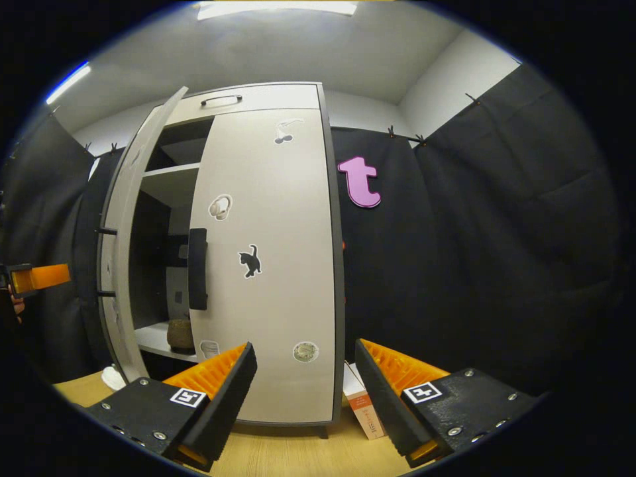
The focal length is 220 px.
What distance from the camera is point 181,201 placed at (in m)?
0.565

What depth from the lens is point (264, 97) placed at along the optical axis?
41.5 centimetres

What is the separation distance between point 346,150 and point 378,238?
1.648 ft

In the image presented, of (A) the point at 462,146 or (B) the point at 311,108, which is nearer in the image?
(B) the point at 311,108

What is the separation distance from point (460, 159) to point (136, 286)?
1271 mm

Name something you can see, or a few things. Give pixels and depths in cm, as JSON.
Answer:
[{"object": "shoe cabinet", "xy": [248, 99], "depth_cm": 40.9}]

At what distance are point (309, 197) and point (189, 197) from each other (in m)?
0.417

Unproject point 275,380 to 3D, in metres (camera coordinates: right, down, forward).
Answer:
(-0.071, 0.288, 0.292)

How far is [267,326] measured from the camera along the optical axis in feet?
1.027

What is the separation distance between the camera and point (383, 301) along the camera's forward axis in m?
0.775

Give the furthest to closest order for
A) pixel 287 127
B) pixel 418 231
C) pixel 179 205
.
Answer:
pixel 418 231 → pixel 179 205 → pixel 287 127

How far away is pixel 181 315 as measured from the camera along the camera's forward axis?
0.555 meters

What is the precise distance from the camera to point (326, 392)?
0.971 feet

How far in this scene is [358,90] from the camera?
5.117ft

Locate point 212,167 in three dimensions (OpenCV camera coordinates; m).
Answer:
(-0.203, -0.161, 0.357)

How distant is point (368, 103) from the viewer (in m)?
1.596

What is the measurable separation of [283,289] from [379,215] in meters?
0.655

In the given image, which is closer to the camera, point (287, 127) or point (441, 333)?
point (287, 127)
